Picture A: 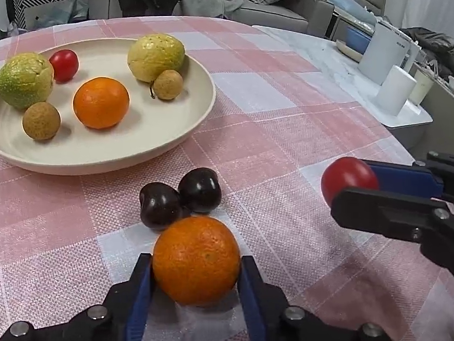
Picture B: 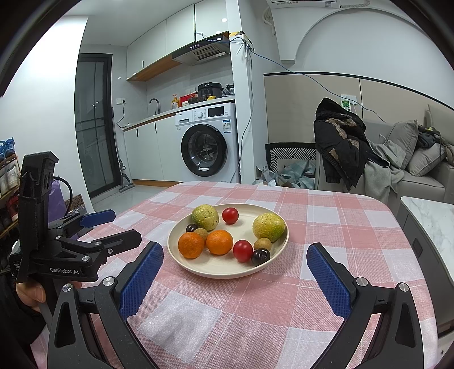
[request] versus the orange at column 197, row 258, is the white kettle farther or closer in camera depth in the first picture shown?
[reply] farther
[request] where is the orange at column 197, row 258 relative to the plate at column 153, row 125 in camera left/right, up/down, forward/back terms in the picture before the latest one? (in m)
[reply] 0.037 m right; 0.086 m down; 0.115 m back
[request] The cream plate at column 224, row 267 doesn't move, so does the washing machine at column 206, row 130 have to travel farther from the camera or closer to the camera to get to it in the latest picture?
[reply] closer
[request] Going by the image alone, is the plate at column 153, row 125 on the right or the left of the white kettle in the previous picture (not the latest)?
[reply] left
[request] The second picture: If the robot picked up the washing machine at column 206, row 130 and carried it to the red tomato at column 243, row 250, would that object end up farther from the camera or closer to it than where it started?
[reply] closer
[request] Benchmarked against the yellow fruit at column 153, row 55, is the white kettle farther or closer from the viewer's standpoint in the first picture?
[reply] farther
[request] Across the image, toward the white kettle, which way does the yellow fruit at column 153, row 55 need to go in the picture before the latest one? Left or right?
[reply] right
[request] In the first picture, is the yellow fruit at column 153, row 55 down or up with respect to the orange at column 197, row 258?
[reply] up
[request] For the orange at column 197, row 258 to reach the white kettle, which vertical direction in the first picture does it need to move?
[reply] up
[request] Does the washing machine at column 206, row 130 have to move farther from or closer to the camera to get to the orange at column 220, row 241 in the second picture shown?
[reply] closer
